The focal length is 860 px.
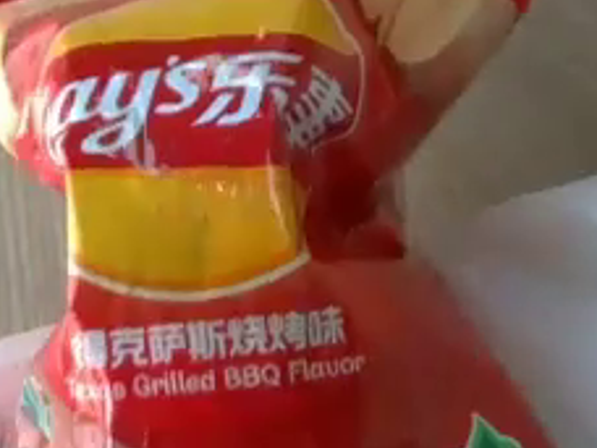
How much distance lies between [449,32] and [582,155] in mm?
136

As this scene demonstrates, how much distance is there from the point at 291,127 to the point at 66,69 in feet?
0.152

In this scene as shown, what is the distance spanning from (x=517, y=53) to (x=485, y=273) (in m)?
0.206

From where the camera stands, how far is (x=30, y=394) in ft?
0.527

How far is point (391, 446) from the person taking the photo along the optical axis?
156mm

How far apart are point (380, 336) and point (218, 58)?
6.0 centimetres

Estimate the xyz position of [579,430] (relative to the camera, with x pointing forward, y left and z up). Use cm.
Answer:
(17.1, -5.5, -4.1)

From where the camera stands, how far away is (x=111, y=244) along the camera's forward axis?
0.481ft

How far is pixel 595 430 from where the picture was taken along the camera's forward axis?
0.554ft

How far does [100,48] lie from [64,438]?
0.076m

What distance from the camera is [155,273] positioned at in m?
0.146

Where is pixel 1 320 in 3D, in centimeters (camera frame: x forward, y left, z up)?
(29.7, 10.6, -3.5)

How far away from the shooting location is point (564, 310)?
0.179 meters

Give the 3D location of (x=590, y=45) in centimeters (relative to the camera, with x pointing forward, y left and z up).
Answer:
(37.3, -12.0, 7.3)

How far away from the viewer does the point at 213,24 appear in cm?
17.2

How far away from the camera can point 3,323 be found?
0.297m

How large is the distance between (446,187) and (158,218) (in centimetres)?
18.5

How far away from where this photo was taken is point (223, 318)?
0.146 m
